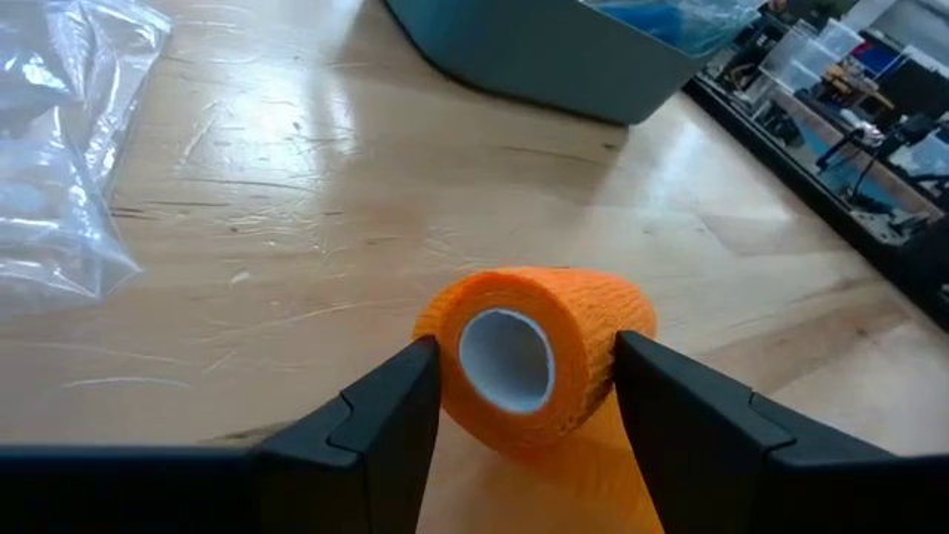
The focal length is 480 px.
### How far apart are the fingertips and the roll? Use centimetres. Round it.
1 cm

